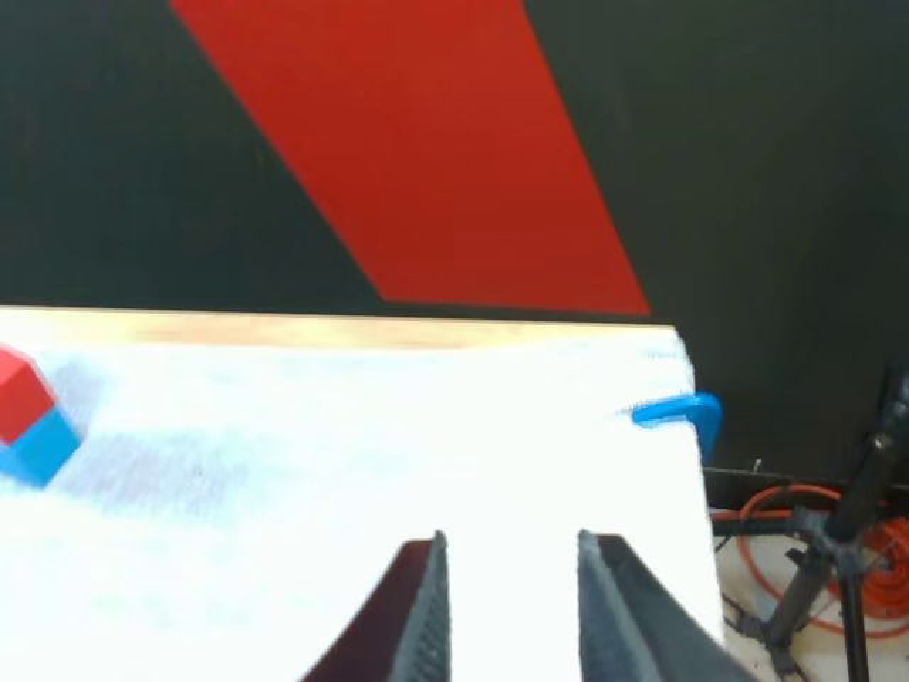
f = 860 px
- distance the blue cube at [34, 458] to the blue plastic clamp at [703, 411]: 41 centimeters
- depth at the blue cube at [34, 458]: 51 centimeters
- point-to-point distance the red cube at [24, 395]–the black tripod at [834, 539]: 78 centimeters
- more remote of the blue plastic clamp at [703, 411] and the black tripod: the black tripod
